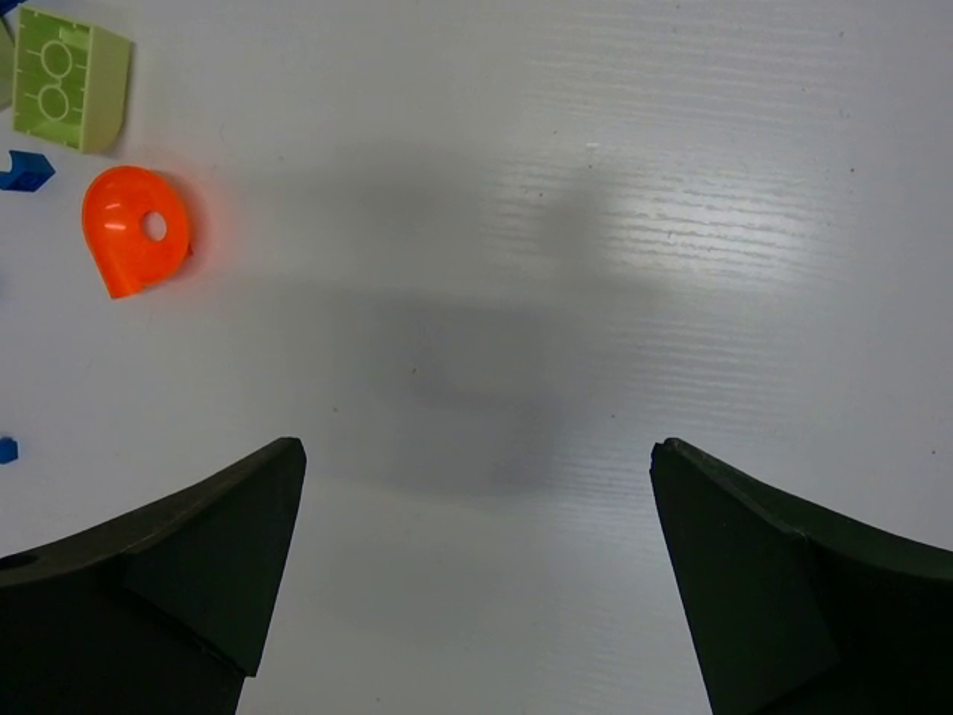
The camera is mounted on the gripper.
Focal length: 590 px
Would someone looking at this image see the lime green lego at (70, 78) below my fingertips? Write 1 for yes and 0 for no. 0.
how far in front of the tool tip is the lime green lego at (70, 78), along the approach Approximately 14.9 cm.
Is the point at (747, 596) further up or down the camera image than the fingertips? Down.
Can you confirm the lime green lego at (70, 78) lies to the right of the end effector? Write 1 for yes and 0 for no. 0
